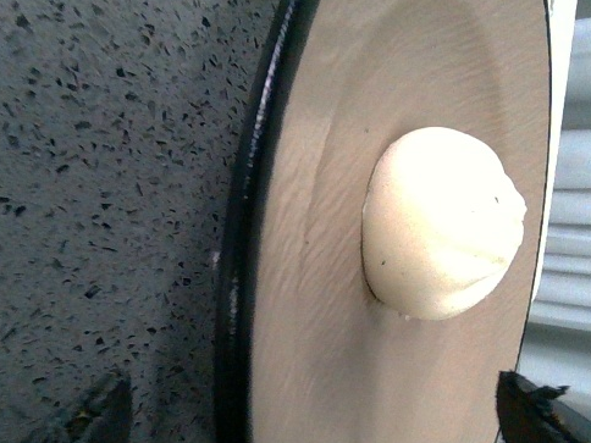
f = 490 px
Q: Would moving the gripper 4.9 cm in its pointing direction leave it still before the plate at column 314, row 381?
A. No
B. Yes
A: A.
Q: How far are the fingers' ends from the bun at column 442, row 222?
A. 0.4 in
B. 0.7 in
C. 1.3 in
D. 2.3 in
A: D.
